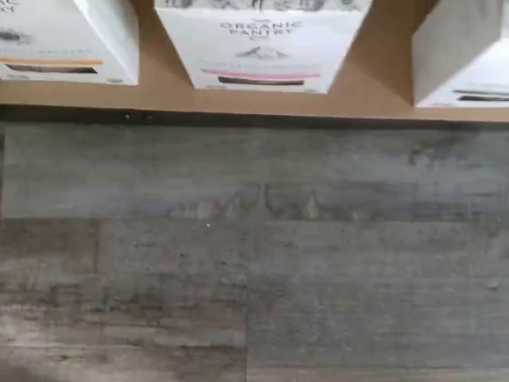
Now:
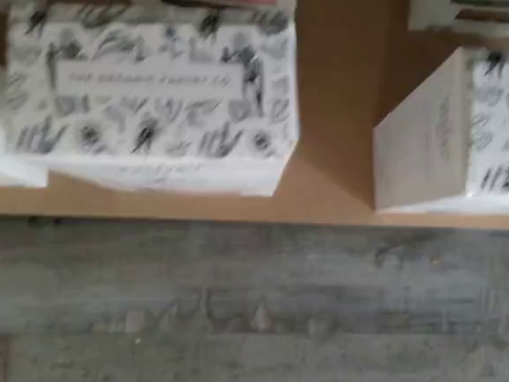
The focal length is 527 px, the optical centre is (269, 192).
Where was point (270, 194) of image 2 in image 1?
[325, 92]
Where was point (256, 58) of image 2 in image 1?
out of view
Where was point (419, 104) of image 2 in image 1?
out of view
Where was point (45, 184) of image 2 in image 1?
[136, 83]
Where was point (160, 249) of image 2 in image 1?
[225, 150]
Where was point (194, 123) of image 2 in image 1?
out of view
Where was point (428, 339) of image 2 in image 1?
[455, 226]
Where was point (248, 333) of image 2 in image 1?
[301, 220]
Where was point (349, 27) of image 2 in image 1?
out of view
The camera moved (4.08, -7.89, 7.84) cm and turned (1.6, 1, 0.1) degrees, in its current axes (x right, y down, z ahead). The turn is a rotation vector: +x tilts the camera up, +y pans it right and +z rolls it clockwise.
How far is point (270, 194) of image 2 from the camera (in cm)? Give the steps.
Same point in image 1: (325, 92)
Lens distortion: small
Without the rotation = (325, 92) rotated by (-1.6, -1, -0.1) degrees = (315, 107)
Disparity in y = 107 - 194 = -87 px
Pixels from centre = 107 - 192 = -85 px
Depth = (focal length × move down - pixels from centre × move ahead) / disparity = (527 × (-7.89) - (-85) × 7.84) / (-87) = (-4158.03 - (-666.4)) / (-87) = -3491.63 / (-87) = 40.1 cm
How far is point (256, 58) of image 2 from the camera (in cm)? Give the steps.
Same point in image 1: out of view, so can't triangulate
Estimated depth ≈ 22.0 cm
